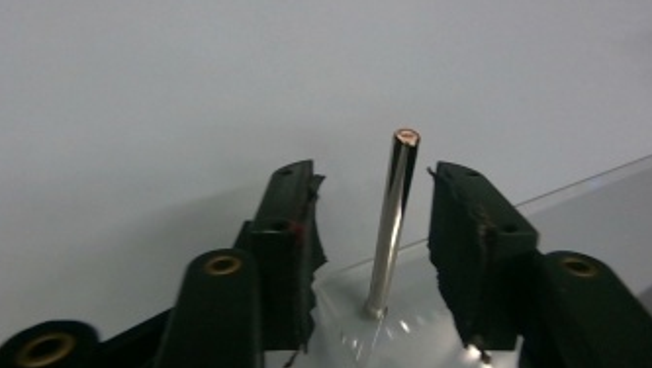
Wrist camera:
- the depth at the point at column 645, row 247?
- 0.177 m
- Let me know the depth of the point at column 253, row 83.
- 0.178 m
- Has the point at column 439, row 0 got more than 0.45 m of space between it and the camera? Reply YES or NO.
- NO
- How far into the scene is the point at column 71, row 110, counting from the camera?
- 0.156 m
